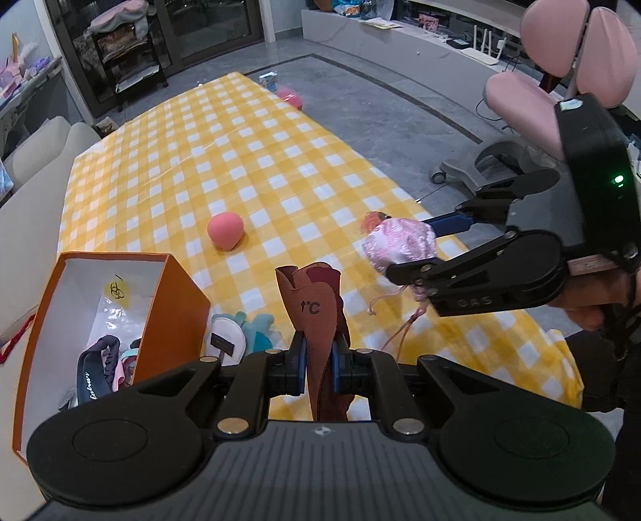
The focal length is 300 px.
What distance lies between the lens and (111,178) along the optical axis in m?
0.556

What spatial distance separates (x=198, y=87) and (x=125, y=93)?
5.347 ft

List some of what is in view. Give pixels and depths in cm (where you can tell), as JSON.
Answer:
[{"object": "open orange box", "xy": [160, 320], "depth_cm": 26.1}, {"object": "pink egg-shaped sponge", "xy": [224, 230], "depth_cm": 39.8}, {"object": "brown leather pouch", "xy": [315, 308], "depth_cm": 14.5}, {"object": "pink chair", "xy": [551, 40]}]

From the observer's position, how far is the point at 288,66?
5.603 ft

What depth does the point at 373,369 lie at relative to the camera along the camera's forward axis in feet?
0.297

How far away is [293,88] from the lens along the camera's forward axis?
1497mm

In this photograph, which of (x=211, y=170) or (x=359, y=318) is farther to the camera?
(x=211, y=170)

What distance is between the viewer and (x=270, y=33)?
203.2cm

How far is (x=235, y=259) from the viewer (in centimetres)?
41.2

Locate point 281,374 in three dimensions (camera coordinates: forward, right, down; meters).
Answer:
(0.099, -0.014, 0.037)

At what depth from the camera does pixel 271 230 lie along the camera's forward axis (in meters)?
0.435

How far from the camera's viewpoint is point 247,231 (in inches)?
17.25

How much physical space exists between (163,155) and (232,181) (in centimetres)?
23.3

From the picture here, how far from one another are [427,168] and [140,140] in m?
0.989

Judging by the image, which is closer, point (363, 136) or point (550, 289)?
point (550, 289)

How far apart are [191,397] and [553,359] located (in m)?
0.426

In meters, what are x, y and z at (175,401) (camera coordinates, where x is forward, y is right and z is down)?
(0.064, -0.037, 0.034)

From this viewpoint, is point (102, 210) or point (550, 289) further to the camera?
point (102, 210)
